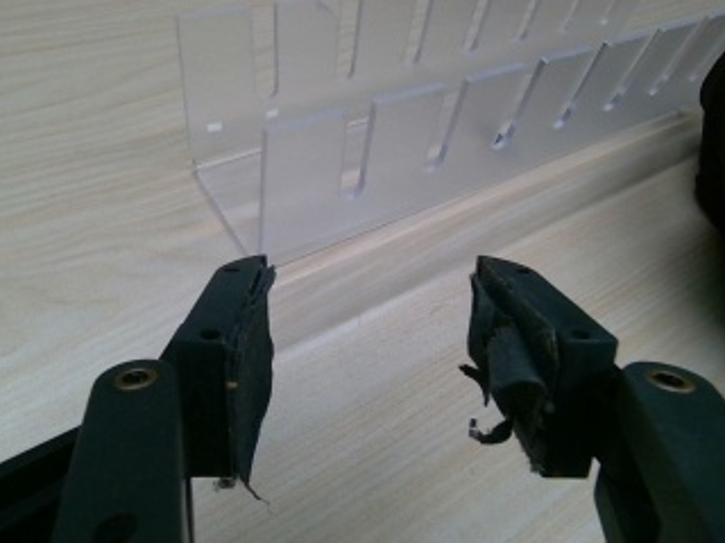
Would you say the point at [352, 437] or the point at [596, 326] is farther from the camera? The point at [352, 437]
Would you say the point at [535, 231] or the point at [277, 238] is farther from the camera? The point at [535, 231]
Would you say the point at [395, 304] or the point at [87, 107] is farther from the camera? The point at [87, 107]
Estimate the real-world distance between the point at [395, 304] and the point at [87, 107]. Answer in millimeters. Say it as you would aloud. One hundred seventy-six millimetres
Find the distance between the point at [137, 66] and the camera. Answer in millimeters. Say it as you would aloud. Two hundred fifty-five millimetres
Taking depth into account, what's the distance between the point at [535, 231] and the point at [596, 326] (millimeters)? Say it as you would aloud. One hundred sixty-three millimetres
